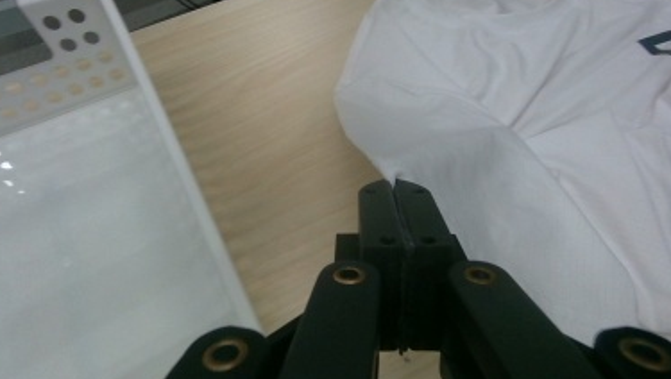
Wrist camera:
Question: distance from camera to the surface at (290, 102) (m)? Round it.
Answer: 0.28 m.

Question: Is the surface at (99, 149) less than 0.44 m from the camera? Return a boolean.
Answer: True

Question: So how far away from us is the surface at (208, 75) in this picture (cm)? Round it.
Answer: 30 cm.

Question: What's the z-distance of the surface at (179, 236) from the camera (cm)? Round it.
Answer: 23 cm.

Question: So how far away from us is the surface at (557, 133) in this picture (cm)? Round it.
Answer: 25 cm.

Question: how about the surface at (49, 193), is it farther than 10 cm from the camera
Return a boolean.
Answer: True

